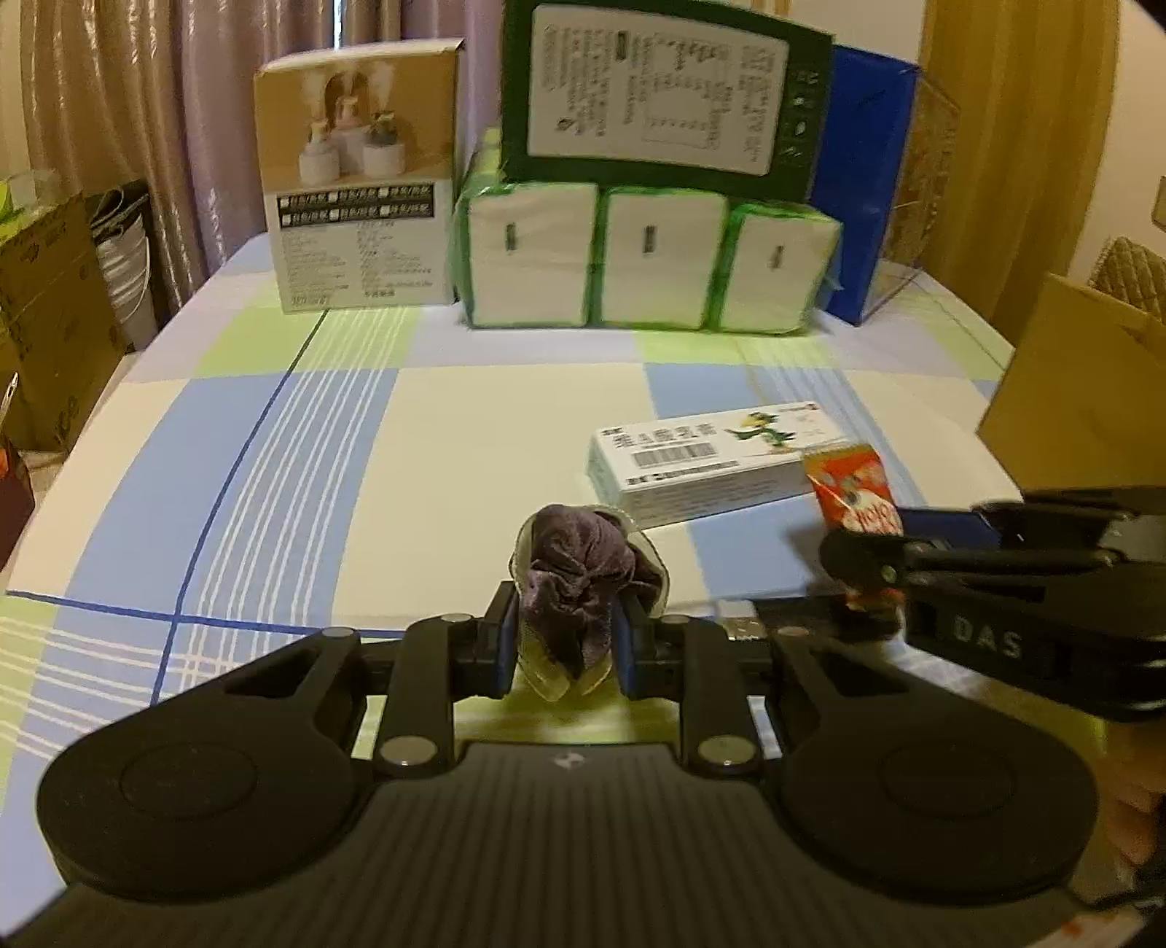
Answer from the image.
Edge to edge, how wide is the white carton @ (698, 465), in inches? 1.8 in or so.
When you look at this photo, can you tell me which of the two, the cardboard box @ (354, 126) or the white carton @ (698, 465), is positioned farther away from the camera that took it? The cardboard box is more distant.
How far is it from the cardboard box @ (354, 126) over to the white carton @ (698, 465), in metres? The distance is about 0.280 m.
